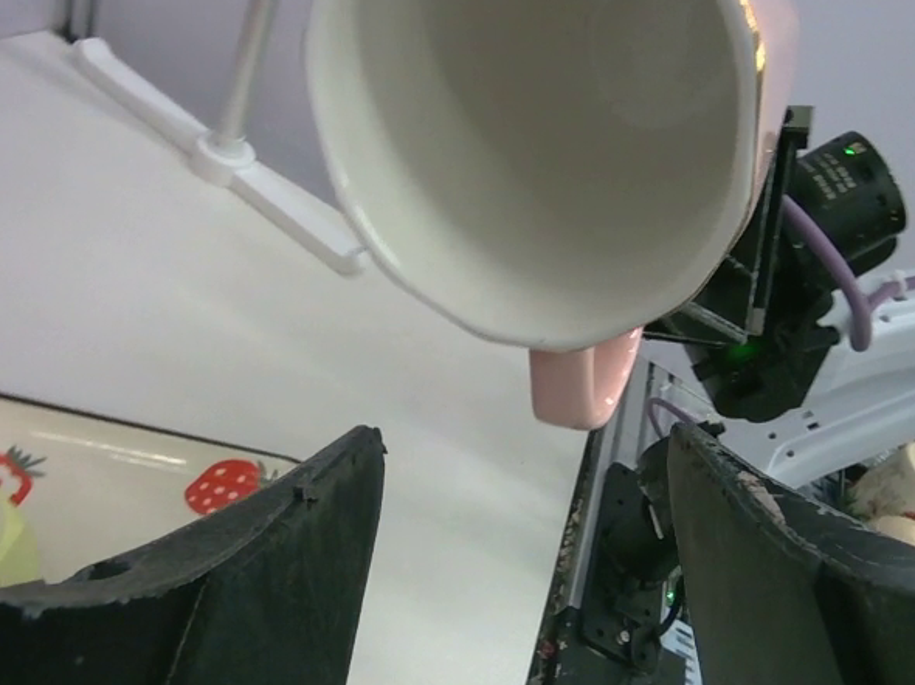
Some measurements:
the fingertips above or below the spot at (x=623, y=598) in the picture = Above.
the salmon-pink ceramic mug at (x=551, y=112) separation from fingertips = 7.6 centimetres.
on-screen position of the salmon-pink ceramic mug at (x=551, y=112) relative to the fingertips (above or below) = Above.
